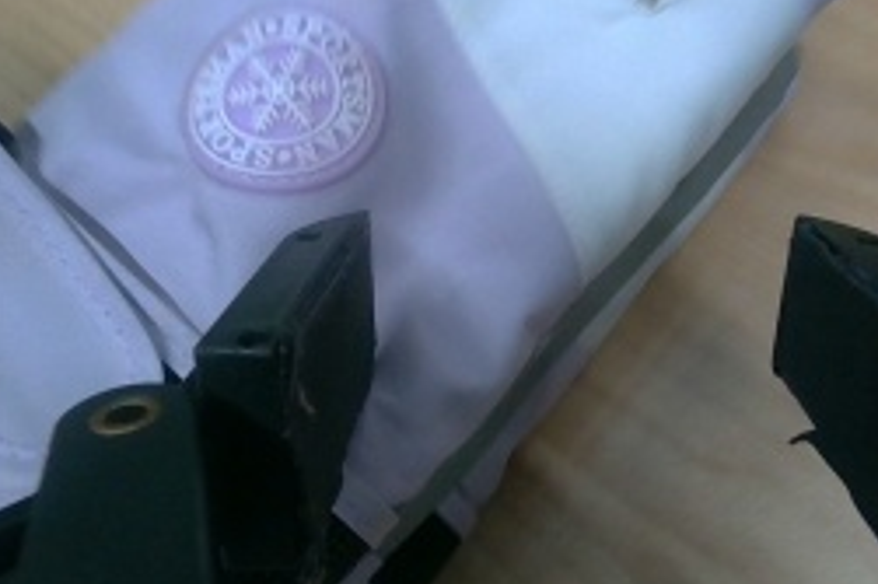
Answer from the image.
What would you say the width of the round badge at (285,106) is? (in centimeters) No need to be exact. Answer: 2 centimeters
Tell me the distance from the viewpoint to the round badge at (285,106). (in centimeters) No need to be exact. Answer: 9 centimeters
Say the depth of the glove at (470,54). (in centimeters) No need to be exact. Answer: 10 centimeters
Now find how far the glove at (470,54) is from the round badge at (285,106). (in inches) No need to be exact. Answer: 1 inch
